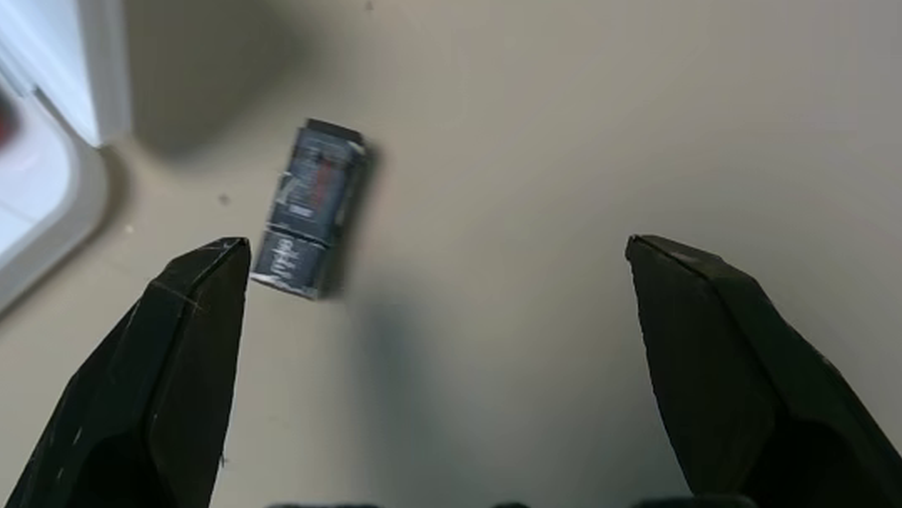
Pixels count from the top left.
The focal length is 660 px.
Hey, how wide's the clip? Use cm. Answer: 2.2 centimetres
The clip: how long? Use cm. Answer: 4.3 centimetres
